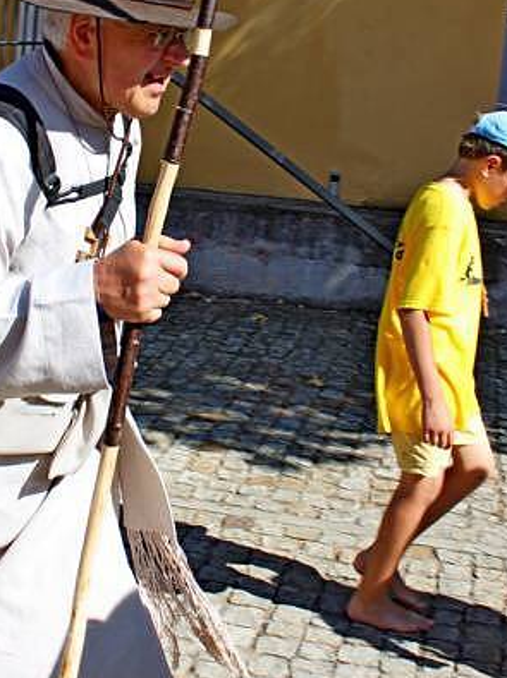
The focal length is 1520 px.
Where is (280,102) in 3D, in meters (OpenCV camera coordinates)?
(0.19, -1.67, 10.74)

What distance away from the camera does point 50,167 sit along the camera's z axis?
9.14 ft

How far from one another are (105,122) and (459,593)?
2.85 meters

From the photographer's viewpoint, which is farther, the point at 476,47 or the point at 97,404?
the point at 476,47

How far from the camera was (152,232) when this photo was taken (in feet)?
8.09

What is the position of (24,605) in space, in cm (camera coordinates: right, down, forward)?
(-43, 51, 289)

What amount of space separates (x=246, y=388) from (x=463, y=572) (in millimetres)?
2526

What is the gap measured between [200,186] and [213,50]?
963 mm

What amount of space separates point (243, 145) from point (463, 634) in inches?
247

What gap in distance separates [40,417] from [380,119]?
8.03 metres

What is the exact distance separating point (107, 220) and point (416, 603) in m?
2.56

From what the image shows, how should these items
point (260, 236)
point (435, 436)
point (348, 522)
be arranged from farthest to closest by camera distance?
1. point (260, 236)
2. point (348, 522)
3. point (435, 436)

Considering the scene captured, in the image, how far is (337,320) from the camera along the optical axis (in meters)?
9.76

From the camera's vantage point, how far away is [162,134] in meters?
10.7

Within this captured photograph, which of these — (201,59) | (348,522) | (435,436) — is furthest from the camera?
(348,522)

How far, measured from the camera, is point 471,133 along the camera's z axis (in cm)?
456

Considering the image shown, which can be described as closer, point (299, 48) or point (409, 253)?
point (409, 253)

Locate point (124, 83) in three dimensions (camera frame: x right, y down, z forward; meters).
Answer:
(-0.24, -0.48, 2.86)

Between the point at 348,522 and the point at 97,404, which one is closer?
the point at 97,404

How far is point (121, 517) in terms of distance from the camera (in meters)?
3.32

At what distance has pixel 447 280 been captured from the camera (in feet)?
14.9

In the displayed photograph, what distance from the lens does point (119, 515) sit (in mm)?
3334

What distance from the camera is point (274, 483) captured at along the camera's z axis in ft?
20.8
